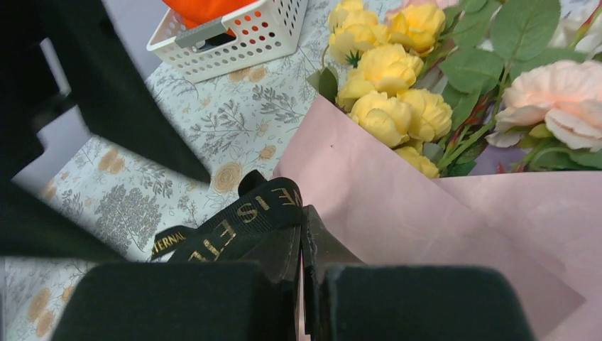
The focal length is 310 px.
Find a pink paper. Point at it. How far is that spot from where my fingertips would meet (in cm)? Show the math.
Where the fingertips would meet: at (302, 211), depth ~ 14.9 cm
Pink paper: at (402, 222), depth ~ 15.4 cm
Forward = object depth - fingertip depth = 15.4 - 14.9 = 0.5 cm
Right of the fingertips ~ 5.0 cm
Down from the fingertips ~ 0.6 cm
Distance = sqrt(forward**2 + right**2 + down**2) = sqrt(0.5**2 + 5.0**2 + 0.6**2) = 5.1 cm
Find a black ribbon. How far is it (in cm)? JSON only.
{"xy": [264, 212], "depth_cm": 11.7}
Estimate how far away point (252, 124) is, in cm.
37.3
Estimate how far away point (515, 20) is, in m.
0.198
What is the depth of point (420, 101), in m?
0.212
